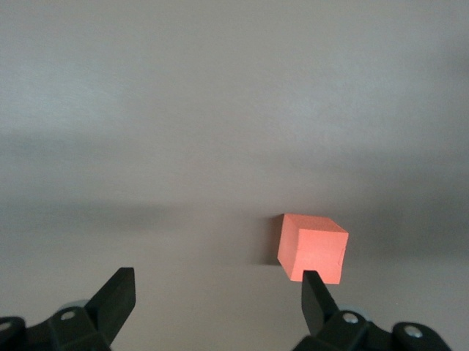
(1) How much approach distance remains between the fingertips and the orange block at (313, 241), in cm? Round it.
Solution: 14 centimeters.
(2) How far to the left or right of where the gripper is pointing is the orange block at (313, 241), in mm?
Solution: 93 millimeters to the right.
